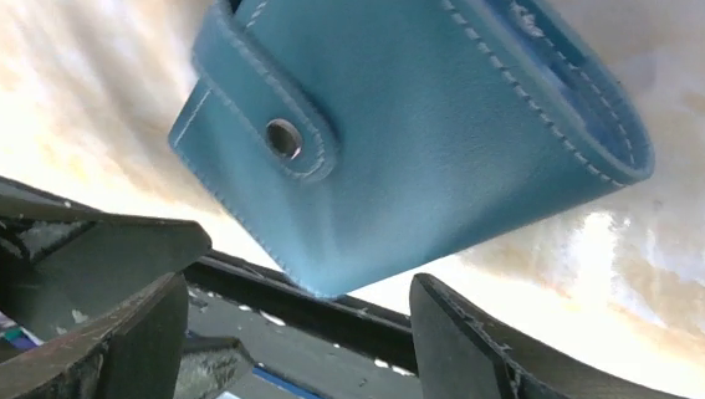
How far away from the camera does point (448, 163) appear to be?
0.344 ft

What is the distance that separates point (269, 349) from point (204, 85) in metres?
0.18

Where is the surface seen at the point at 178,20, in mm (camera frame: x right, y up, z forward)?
(-49, 51, 149)

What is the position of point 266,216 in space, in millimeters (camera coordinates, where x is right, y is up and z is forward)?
(-25, -5, 152)

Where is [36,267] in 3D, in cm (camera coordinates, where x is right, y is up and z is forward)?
(-11.2, -2.4, 18.1)

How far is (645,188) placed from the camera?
111 mm

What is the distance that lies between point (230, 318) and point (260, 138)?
179mm

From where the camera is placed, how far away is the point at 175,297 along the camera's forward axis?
0.453ft

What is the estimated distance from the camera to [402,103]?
0.334ft

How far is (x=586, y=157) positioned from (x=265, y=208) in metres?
0.09

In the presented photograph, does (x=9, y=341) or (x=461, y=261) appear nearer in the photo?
(x=461, y=261)

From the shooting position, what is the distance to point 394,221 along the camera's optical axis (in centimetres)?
12.4

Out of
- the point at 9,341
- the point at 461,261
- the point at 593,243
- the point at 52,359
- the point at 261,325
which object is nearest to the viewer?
the point at 52,359

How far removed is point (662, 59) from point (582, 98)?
0.047ft

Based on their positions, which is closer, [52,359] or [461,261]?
[52,359]

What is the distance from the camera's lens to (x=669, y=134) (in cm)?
10.2

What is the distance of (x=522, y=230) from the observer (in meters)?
0.14

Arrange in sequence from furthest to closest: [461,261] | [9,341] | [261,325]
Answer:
[261,325] → [9,341] → [461,261]

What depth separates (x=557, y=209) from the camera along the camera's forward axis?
10.2cm

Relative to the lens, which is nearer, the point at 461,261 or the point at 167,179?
the point at 461,261

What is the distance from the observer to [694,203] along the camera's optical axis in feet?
0.36

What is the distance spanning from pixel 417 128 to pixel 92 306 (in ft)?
0.51
